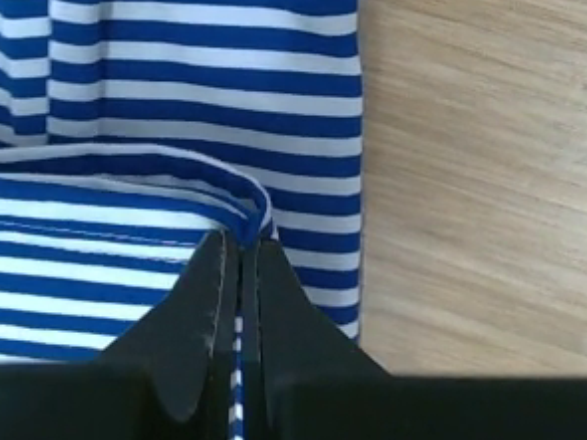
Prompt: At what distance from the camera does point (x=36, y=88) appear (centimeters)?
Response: Estimated at 18.4 centimeters.

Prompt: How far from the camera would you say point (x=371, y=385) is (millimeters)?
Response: It's 36 millimeters away.

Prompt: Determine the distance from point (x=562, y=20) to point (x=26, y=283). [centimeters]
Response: Approximately 13.9 centimeters.

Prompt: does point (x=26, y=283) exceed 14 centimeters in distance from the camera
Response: Yep

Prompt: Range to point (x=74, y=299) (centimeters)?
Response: Looks like 19.0 centimeters.

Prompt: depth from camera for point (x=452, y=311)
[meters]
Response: Depth: 0.198 meters.

